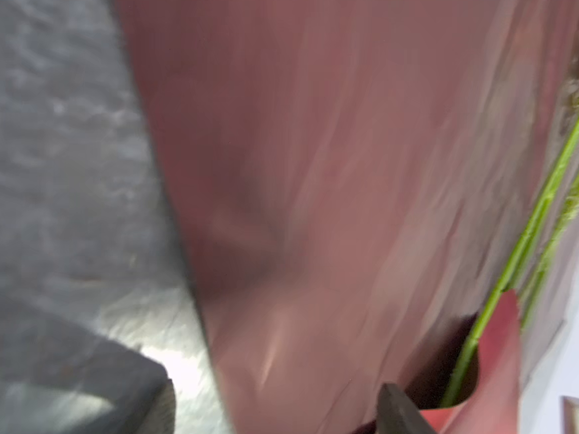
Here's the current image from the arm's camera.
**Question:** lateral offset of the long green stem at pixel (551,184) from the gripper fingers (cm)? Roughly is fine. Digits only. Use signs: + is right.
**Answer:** 23

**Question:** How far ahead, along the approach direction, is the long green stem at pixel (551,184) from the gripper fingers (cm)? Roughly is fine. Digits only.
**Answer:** 19

